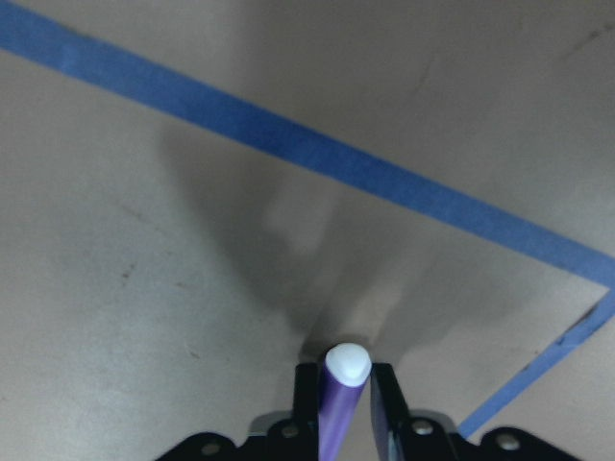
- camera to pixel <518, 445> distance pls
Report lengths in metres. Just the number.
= 0.103
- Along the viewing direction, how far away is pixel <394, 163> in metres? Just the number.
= 0.113
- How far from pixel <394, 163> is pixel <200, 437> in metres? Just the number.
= 0.082
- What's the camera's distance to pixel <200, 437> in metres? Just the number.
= 0.106
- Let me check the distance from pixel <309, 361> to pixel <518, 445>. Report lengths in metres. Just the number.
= 0.072
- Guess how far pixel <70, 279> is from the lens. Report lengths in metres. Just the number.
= 0.127
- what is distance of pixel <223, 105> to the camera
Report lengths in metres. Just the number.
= 0.101
